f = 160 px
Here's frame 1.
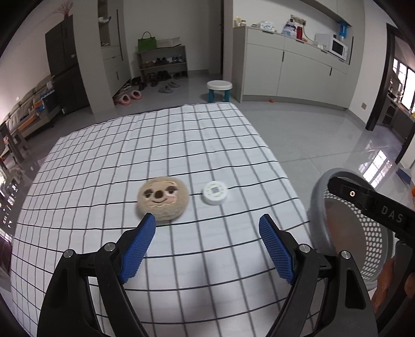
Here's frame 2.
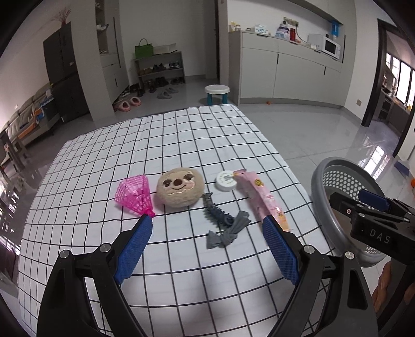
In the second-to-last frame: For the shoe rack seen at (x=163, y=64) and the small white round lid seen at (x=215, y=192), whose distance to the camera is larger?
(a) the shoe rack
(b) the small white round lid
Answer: a
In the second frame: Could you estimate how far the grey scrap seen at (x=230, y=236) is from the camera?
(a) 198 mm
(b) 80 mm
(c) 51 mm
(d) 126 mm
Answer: a
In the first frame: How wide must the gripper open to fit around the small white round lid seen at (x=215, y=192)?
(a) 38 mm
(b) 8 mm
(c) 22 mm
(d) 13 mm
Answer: a
